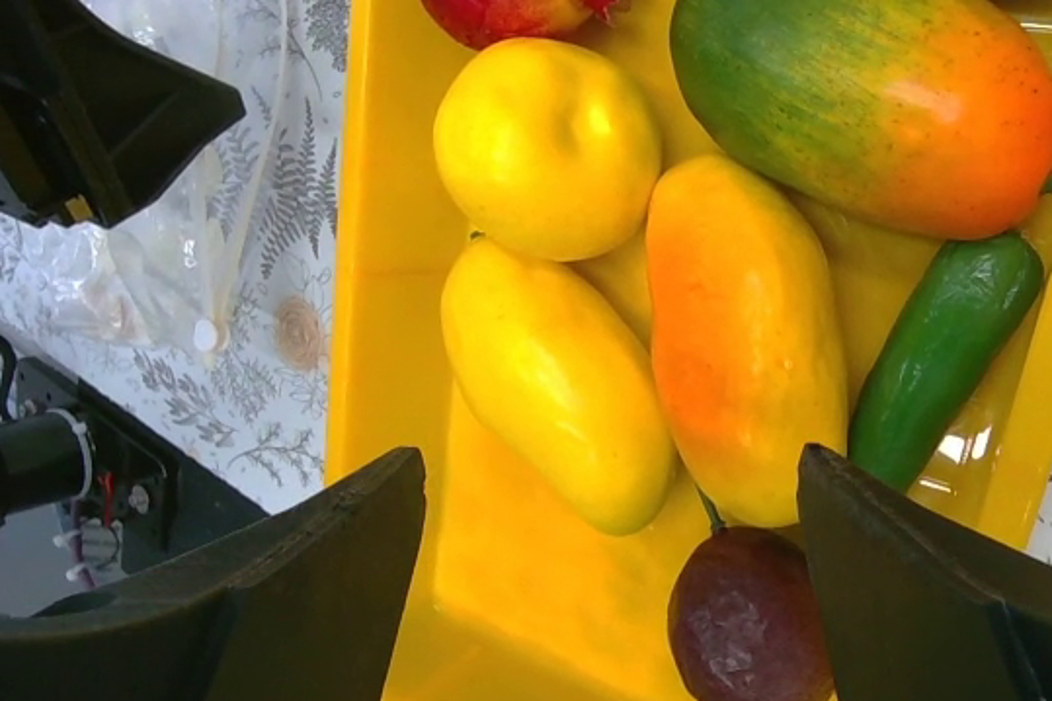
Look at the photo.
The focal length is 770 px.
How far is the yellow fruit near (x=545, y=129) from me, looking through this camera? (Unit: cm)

The camera is 23.3cm from the yellow fruit near (x=545, y=129).

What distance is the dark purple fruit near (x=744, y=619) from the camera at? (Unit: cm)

The dark purple fruit near (x=744, y=619) sits about 23.6cm away.

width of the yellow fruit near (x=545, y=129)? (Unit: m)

0.072m

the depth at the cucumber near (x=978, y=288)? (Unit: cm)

Roughly 20.7cm from the viewpoint.

